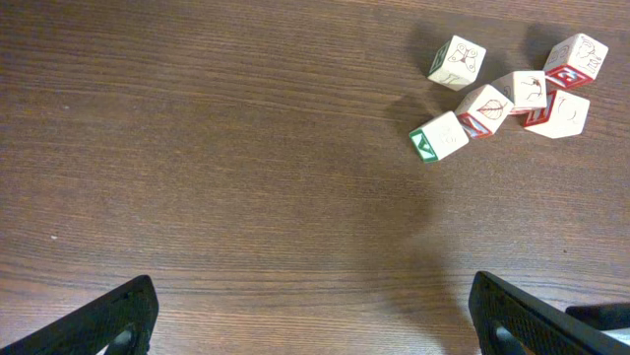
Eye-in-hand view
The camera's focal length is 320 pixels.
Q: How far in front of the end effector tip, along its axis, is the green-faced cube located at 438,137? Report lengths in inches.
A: 6.9 in.
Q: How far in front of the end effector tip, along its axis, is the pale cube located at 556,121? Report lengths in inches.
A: 7.4 in.
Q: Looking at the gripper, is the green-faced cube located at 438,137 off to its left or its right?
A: Pretty sure it's right.
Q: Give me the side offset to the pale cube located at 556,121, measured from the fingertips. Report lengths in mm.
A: 202 mm right.
